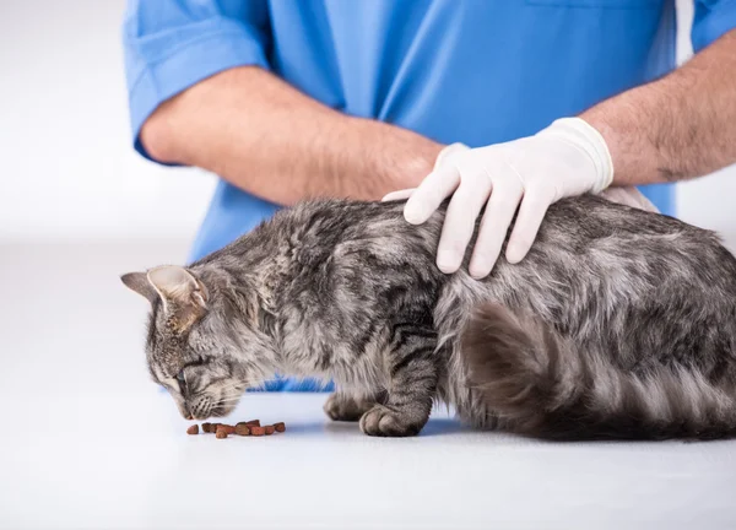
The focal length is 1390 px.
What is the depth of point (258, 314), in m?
1.150
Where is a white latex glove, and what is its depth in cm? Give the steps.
Position in the image: (507, 189)
Edges: (414, 223), (605, 142)
Apparent size = √((605 − 414)² + (223 − 142)²) = 207 px
Actual size ≈ 17.5 cm
Depth = focal length × actual size ÷ apparent size = 1390 × 17.5 ÷ 207 = 117.5 cm
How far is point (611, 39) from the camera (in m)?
1.376
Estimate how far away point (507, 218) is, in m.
1.139
